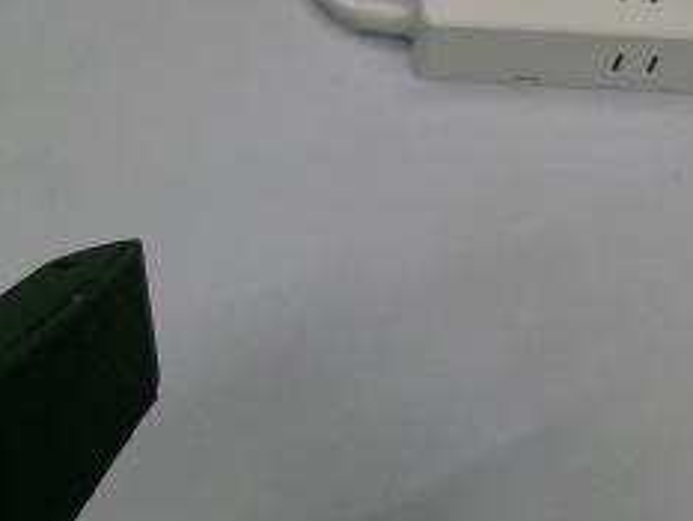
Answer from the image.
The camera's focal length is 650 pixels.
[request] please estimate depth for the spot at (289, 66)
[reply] 23.3 cm
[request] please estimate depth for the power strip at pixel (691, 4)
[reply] 21.5 cm
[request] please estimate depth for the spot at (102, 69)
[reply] 23.1 cm
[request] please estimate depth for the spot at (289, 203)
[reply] 20.1 cm
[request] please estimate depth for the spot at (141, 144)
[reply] 21.4 cm
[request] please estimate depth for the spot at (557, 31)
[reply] 20.9 cm
